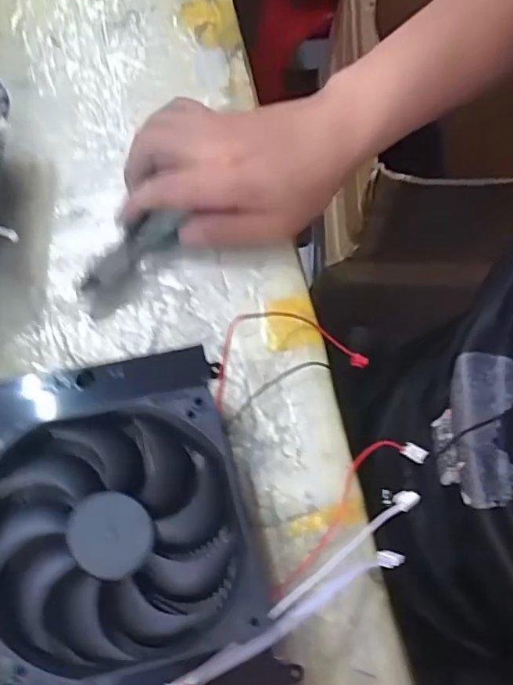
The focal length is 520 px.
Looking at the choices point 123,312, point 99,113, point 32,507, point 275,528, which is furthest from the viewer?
point 99,113

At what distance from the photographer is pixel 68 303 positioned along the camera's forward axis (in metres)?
0.36

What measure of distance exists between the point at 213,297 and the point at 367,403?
0.20 metres

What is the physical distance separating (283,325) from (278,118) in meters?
0.12

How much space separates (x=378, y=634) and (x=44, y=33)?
19.47 inches

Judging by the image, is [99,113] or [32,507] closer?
[32,507]

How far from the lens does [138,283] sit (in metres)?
0.37

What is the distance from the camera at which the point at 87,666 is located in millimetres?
188

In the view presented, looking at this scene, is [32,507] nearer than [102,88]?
Yes

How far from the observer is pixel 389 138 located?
0.39 metres

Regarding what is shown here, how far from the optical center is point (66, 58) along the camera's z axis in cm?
46.2

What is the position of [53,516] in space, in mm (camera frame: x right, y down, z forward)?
(-92, 82, 219)

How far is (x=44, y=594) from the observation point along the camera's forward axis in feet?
0.68

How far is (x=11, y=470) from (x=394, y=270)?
664 mm

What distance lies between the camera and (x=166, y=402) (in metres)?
0.25

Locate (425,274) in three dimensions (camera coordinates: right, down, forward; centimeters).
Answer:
(23.4, -6.7, 80.1)

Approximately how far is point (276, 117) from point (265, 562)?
0.908 feet

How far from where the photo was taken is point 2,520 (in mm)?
216

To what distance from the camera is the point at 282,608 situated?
0.736ft

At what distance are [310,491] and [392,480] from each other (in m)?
0.09

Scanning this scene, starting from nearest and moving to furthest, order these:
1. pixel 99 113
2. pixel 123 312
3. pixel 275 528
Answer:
pixel 275 528, pixel 123 312, pixel 99 113

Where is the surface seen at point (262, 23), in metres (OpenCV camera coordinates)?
(0.004, -0.484, 1.063)
